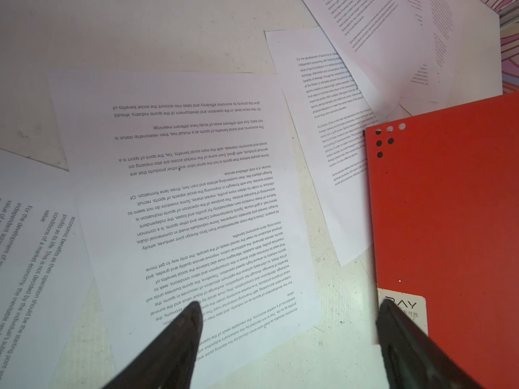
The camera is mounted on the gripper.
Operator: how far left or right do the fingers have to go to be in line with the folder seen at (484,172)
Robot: Right: 20.5 centimeters
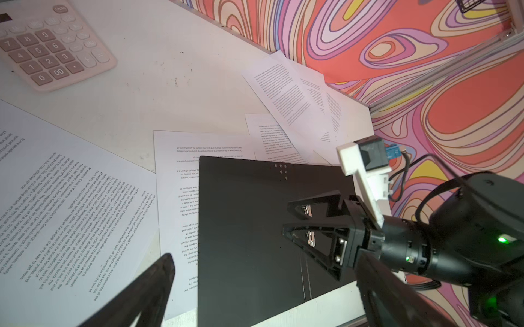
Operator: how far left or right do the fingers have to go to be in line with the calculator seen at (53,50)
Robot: Left: 32.1 centimeters
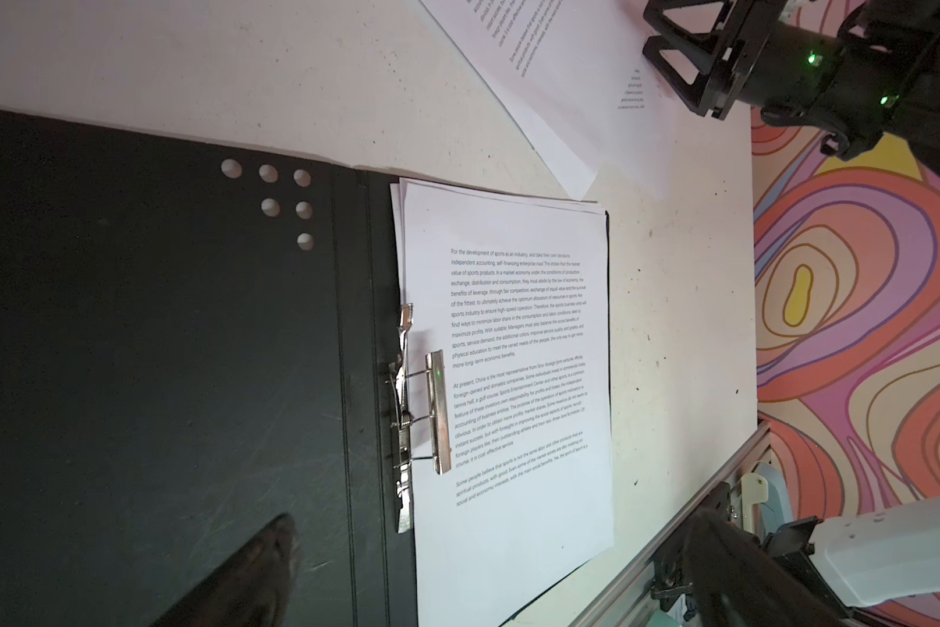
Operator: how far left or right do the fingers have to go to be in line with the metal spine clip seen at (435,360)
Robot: Left: 3.0 centimeters
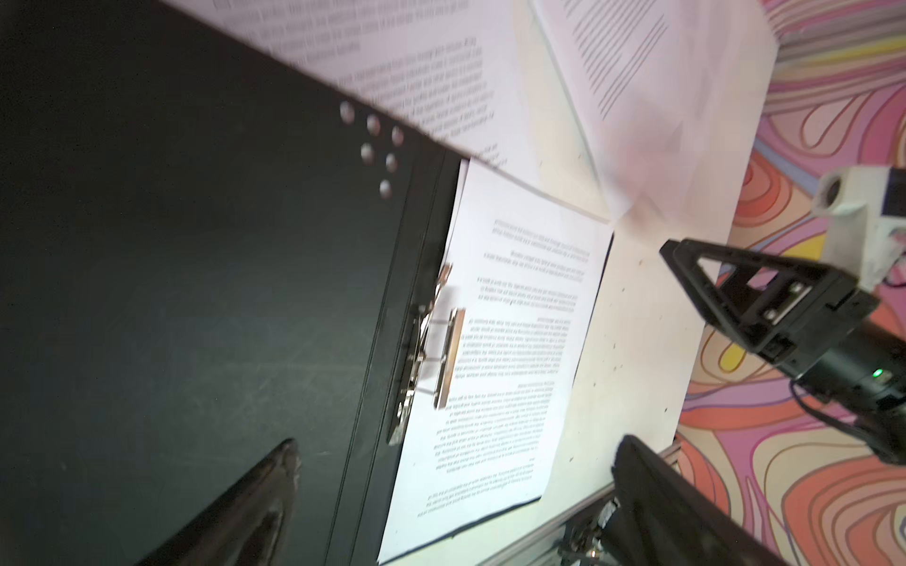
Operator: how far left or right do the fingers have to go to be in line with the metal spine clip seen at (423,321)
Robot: Left: 2.1 centimeters
